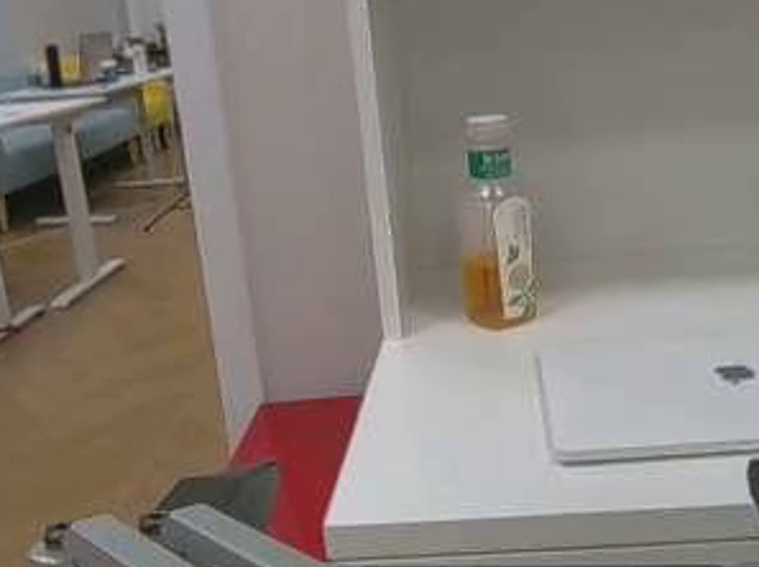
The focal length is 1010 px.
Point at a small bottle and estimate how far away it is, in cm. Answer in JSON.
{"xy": [497, 220], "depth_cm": 91.7}
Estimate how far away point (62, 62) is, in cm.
503.8
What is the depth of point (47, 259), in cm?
436.3
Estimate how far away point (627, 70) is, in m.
1.10
